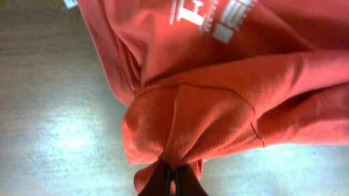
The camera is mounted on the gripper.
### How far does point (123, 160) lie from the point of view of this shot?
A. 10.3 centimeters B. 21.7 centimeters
B

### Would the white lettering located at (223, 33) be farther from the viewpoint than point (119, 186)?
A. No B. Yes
A

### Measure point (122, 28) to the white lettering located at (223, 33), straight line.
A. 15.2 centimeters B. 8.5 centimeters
B

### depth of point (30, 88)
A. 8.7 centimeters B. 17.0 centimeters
B

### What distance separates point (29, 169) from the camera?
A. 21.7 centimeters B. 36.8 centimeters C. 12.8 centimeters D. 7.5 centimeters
A

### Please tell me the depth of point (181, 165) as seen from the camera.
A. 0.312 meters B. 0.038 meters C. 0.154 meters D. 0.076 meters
D

